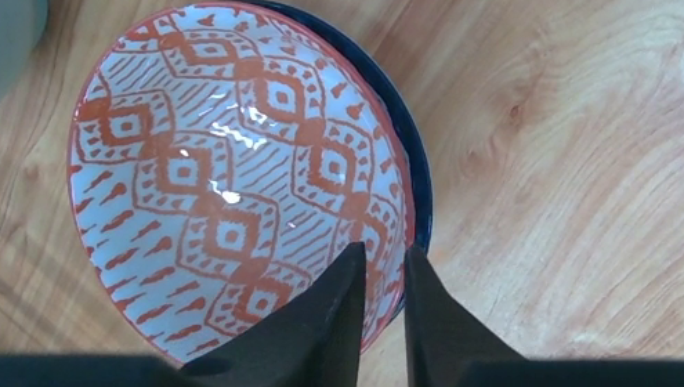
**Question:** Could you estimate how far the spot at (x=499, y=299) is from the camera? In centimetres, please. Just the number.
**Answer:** 22.9

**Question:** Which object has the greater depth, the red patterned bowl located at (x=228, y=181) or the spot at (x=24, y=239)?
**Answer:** spot at (x=24, y=239)

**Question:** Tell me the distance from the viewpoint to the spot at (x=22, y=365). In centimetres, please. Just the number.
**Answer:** 3.6

